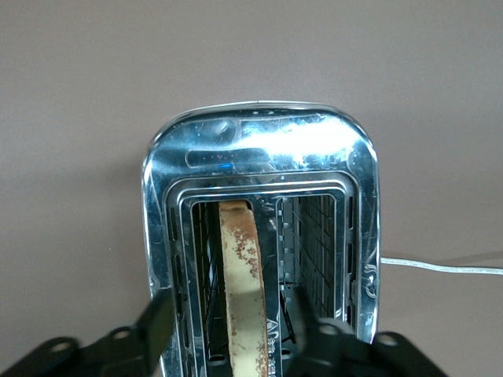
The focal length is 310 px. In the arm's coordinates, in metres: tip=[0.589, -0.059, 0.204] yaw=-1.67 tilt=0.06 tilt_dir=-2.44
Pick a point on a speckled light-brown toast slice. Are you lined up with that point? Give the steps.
Speckled light-brown toast slice: pixel (242, 283)
Where the gripper would land: (233, 300)
Error right in the image ≈ 0.005 m
Error up in the image ≈ 0.010 m
Image right, in the arm's axes = (cos(yaw), sin(yaw)) = (cos(-1.67), sin(-1.67)) = (-0.099, -0.995)
Image up, in the arm's axes = (-sin(yaw), cos(yaw)) = (0.995, -0.099)
Move = error right * image right + error up * image up = 0.005 * (-0.099, -0.995) + 0.010 * (0.995, -0.099) = (0.009, -0.006) m
Goal = tip + move = (0.589, -0.059) + (0.009, -0.006) = (0.598, -0.065) m
Length of the move = sqrt(0.009^2 + (-0.006)^2) = 0.011 m
Lined up (within 0.02 m)? 0.011 < 0.02, so yes
